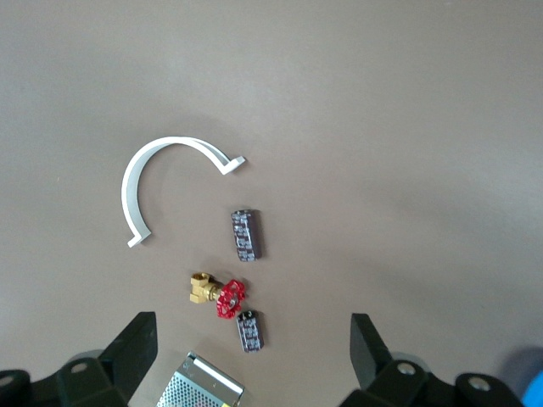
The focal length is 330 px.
<question>Are the gripper fingertips closer than 800 mm to the white curved clamp? Reply YES or NO.</question>
<answer>YES</answer>
<question>Are the gripper fingertips closer than 100 mm to the red-handled brass valve located at <232, 292>? Reply YES or NO.</question>
<answer>NO</answer>
